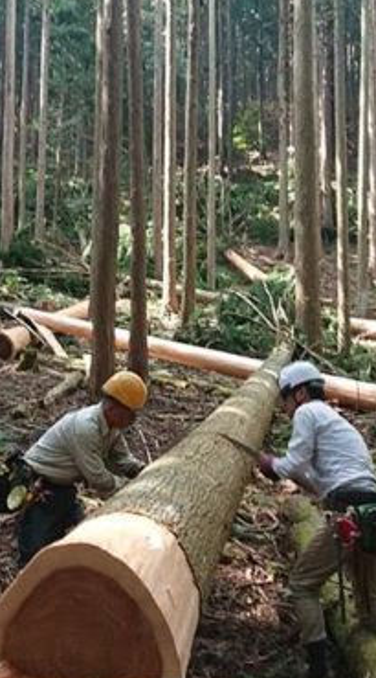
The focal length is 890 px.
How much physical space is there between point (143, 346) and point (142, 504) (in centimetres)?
768

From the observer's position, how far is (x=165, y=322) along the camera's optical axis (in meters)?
17.8

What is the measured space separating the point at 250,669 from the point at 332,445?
136 centimetres

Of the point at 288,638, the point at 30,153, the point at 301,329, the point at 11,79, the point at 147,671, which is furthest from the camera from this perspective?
the point at 30,153

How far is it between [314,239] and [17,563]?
9.74 m

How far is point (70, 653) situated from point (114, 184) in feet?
25.3

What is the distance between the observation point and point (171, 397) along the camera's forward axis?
38.9 ft

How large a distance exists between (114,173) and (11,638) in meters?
7.73

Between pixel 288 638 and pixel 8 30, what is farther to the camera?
pixel 8 30

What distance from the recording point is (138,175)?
1172cm

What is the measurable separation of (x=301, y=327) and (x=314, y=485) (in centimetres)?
929

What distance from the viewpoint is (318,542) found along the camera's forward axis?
16.8ft

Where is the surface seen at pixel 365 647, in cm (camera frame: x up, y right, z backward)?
(-163, 94, -474)

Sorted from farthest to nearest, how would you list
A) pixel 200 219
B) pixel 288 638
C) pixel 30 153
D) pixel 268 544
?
pixel 30 153
pixel 200 219
pixel 268 544
pixel 288 638

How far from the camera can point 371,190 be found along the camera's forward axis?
2499 cm

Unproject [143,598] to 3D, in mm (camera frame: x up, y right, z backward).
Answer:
(-765, -131, -2626)

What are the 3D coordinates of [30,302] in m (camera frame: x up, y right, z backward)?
(0.74, -3.20, -17.92)

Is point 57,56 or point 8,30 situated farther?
point 57,56

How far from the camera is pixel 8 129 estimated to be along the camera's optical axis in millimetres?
21611

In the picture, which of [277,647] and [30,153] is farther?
[30,153]

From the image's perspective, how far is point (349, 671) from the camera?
4886mm

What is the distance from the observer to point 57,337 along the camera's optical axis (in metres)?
14.6

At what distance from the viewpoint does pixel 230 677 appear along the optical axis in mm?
4785
